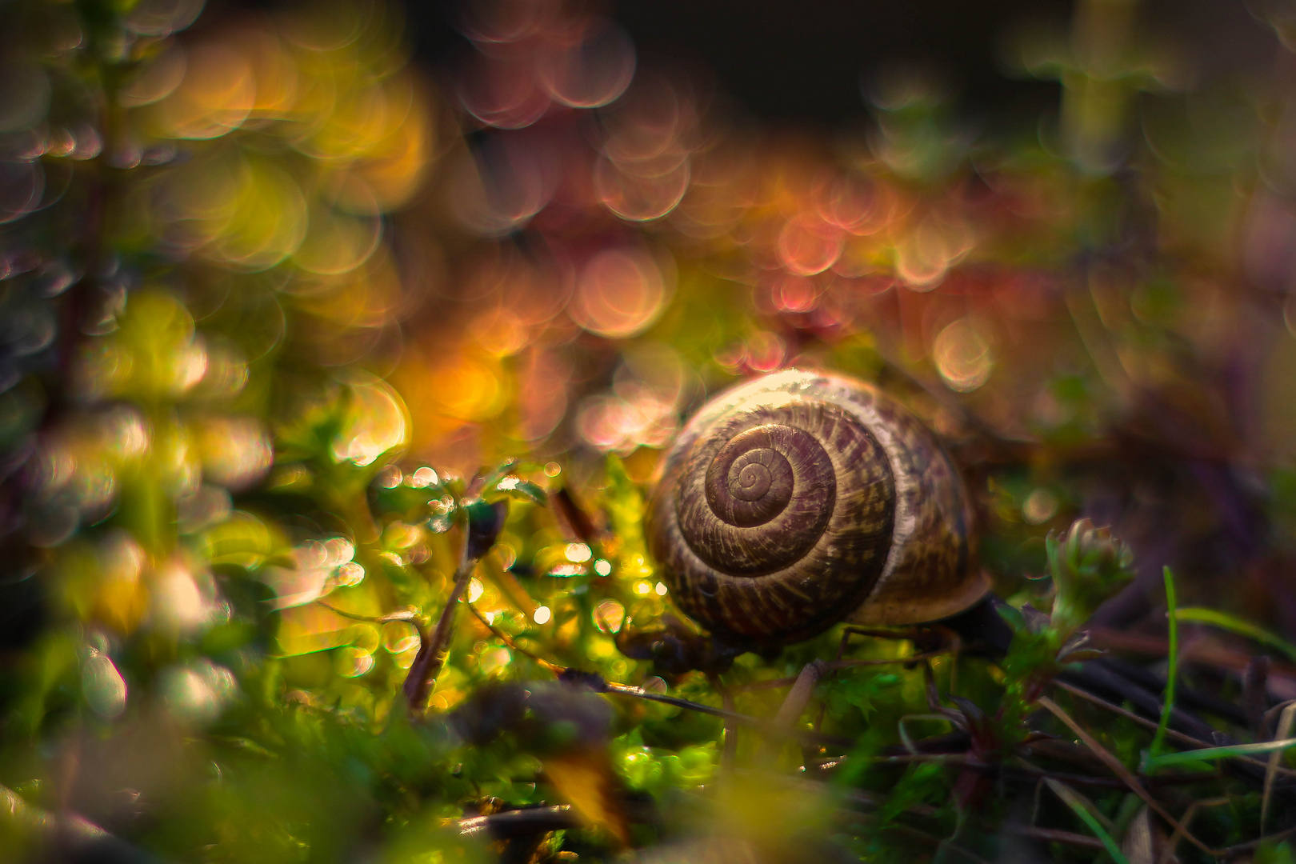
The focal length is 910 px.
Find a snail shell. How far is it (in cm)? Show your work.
Pixel: (811, 512)
Endpoints: (654, 494), (972, 535)
Span in the image = √((972 - 654)² + (535 - 494)²) = 321 px
True span ≈ 2.4 cm
Distance from the camera = focal length × true span / span in the image = 910 × 2.4 / 321 = 6.8 cm
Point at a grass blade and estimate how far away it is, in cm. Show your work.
Pixel: (1172, 665)
Endpoints: (1155, 758), (1170, 569)
Span in the image = √((1170 - 1155)² + (758 - 569)²) = 190 px
True span ≈ 1.2 cm
Distance from the camera = focal length × true span / span in the image = 910 × 1.2 / 190 = 5.7 cm
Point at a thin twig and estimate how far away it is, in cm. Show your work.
Pixel: (436, 642)
Endpoints: (411, 713), (467, 531)
Span in the image = √((467 - 411)² + (713 - 531)²) = 190 px
True span ≈ 1.2 cm
Distance from the camera = focal length × true span / span in the image = 910 × 1.2 / 190 = 5.7 cm
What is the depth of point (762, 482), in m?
0.067
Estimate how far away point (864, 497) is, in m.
0.067
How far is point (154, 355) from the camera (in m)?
0.079
